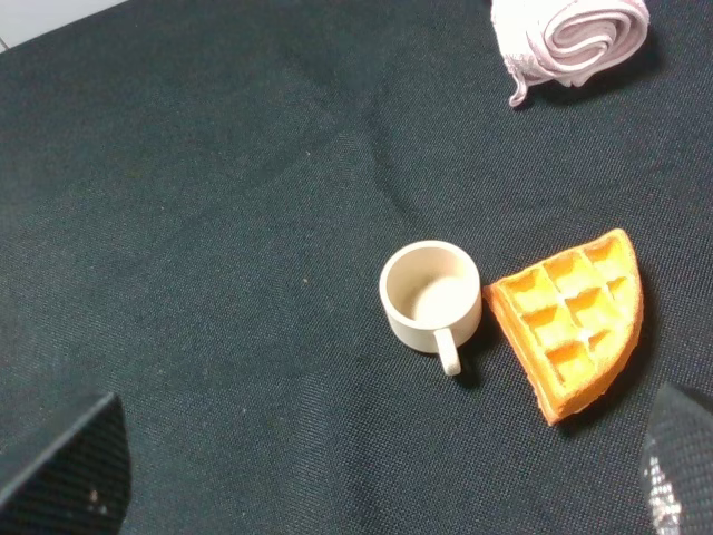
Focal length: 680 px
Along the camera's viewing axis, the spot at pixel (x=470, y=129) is 46.8 cm out.
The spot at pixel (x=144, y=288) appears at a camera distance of 44.7 cm.
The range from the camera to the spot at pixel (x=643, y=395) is 35.3 cm.
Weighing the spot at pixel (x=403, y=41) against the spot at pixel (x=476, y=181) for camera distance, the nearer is the spot at pixel (x=476, y=181).
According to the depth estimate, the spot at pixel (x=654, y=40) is 48.0 cm from the camera.
